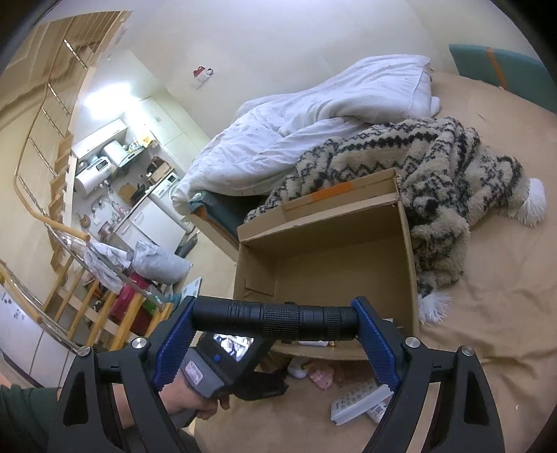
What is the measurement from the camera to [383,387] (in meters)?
0.198

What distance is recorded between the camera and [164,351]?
0.063 meters

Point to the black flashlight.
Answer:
(274,316)

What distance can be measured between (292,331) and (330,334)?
0.019 meters

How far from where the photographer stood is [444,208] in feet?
0.560

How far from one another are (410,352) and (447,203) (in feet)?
0.588

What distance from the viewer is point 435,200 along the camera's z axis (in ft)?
0.575

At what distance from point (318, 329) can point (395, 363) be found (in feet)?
0.151

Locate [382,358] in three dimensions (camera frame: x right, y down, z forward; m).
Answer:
(0.040, 0.052, 0.067)

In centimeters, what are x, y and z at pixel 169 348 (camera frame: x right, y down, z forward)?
(-4.6, 4.8, 6.7)

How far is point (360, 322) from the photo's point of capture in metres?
0.096

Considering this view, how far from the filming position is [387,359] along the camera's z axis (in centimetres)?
6.3

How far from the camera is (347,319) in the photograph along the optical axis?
0.326 feet

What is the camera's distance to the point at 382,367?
6.6cm
